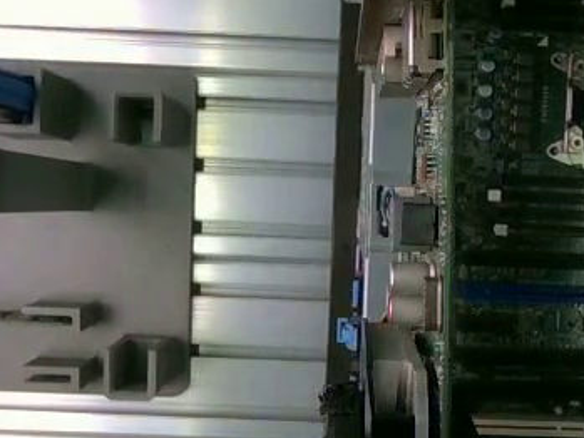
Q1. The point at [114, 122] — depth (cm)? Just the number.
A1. 38.7

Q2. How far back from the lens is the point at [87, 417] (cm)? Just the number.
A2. 44.2

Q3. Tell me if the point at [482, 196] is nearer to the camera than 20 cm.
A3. no

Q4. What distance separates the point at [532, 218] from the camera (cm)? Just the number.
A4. 39.1

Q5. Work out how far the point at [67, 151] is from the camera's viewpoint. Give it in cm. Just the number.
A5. 43.0

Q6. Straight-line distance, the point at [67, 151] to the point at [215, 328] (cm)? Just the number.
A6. 14.6

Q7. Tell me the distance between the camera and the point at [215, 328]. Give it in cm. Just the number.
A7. 43.1

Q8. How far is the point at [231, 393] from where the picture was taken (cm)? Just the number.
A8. 43.2

